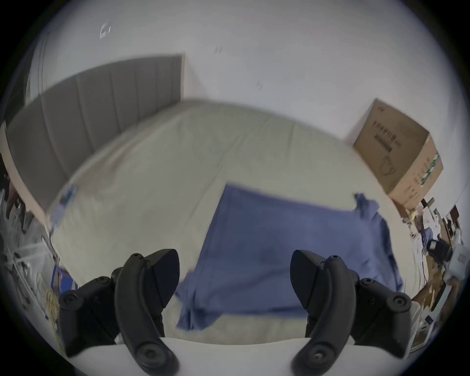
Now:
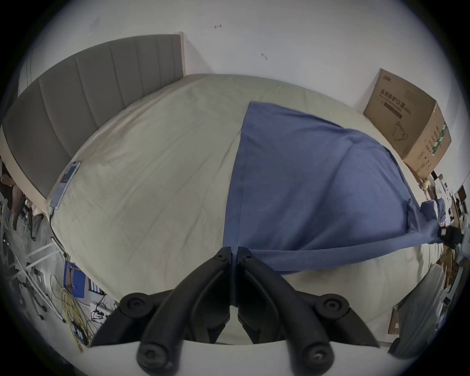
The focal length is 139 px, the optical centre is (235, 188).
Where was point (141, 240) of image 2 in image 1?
hidden
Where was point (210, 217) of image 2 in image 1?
hidden
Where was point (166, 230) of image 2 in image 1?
hidden
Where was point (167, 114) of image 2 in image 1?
[154, 154]
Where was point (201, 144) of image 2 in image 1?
[176, 197]
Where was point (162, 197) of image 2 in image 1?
[142, 243]
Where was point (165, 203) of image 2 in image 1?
[144, 248]
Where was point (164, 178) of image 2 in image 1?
[145, 227]
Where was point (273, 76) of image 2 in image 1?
[266, 108]
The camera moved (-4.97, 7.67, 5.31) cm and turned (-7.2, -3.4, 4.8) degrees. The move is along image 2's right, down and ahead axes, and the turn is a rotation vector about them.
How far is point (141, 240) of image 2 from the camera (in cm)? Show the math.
Match in image 1: hidden, so can't triangulate
Depth by eye ~ 14.2 cm
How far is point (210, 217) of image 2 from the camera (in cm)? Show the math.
Match in image 1: hidden, so can't triangulate
Depth by eye ~ 16.8 cm
